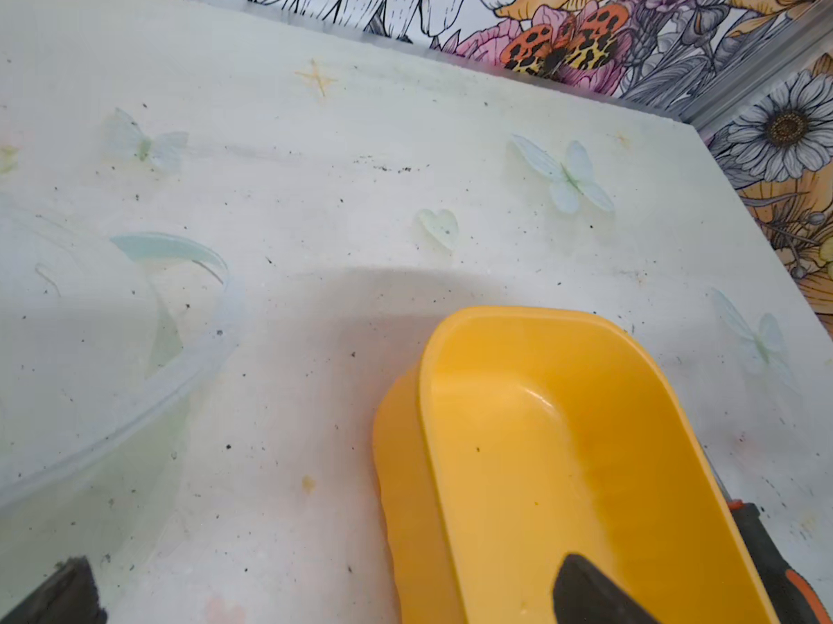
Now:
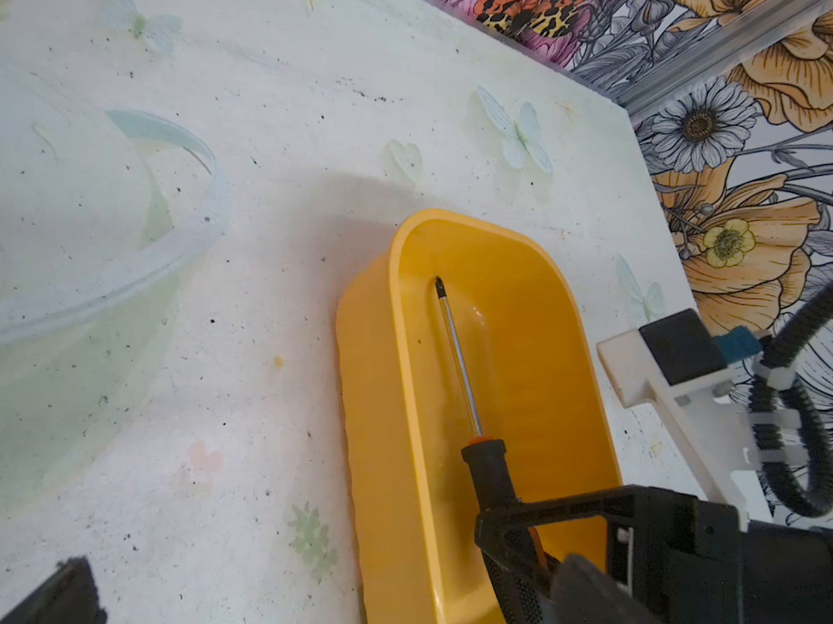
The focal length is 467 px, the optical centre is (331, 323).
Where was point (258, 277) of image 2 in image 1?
[278, 387]
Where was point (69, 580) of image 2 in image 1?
on the gripper
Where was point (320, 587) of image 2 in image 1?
out of view
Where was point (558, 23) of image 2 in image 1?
[596, 53]
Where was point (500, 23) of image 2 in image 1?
[531, 66]
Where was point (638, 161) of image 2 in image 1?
[718, 178]
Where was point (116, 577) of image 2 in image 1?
out of view
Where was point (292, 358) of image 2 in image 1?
[322, 477]
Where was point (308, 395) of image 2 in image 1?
[344, 519]
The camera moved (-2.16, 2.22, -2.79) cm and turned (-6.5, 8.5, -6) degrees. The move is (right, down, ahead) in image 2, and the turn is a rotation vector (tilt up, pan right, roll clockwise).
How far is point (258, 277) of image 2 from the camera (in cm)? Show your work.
Match in image 1: (278, 387)
Lens distortion: small
Corrected for the turn = (278, 387) rotated by (6.5, -8.5, 6) degrees = (203, 325)
Parallax in x = 203 - 258 = -55 px
Pixels from centre = 203 - 331 = -128 px
Depth = (focal length * move right - pixels from centre * move ahead) / parallax = (467 * (-2.16) - (-128) * (-2.79)) / (-55) = (-1008.72 - 357.12) / (-55) = -1365.84 / (-55) = 24.8 cm
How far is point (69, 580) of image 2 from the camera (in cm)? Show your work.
Match in image 1: it moves with the camera, so can't triangulate
Depth by eye ≈ 8.6 cm
